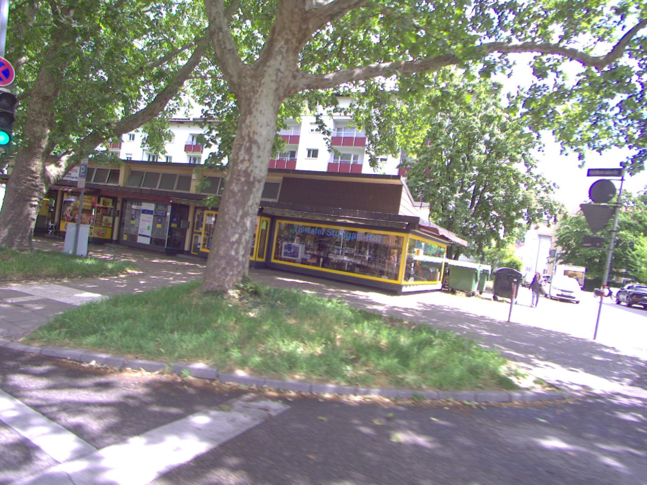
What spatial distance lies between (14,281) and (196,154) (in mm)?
46737

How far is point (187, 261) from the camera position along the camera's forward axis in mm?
15821

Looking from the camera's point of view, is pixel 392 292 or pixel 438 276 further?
pixel 438 276

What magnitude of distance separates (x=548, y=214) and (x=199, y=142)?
22.5 meters

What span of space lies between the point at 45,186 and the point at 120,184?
9.80 meters

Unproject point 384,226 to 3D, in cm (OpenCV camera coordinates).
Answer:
(199, -48, 1316)

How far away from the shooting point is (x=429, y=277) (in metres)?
18.3

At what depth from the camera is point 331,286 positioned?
13.1 metres

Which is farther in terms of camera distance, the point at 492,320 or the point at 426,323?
the point at 492,320

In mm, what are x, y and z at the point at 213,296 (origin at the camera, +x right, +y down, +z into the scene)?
(-1818, 852, 6456)

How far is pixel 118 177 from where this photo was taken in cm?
1996

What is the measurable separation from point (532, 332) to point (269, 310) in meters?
7.34

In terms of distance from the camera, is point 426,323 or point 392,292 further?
point 392,292

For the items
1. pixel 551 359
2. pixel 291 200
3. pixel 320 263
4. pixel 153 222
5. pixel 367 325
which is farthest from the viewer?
pixel 153 222

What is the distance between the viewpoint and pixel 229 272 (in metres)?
6.80

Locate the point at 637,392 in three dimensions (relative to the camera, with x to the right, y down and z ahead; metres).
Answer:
(4.86, 2.24, 6.40)

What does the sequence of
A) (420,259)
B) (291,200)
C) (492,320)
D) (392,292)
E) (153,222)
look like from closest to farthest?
(492,320) → (392,292) → (291,200) → (153,222) → (420,259)

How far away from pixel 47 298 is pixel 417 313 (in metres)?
8.18

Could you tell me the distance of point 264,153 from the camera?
6930 millimetres

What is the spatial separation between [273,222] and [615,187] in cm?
1082

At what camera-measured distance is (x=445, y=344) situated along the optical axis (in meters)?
6.37

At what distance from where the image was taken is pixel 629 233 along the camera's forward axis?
178ft

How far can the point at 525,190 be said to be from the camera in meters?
22.0
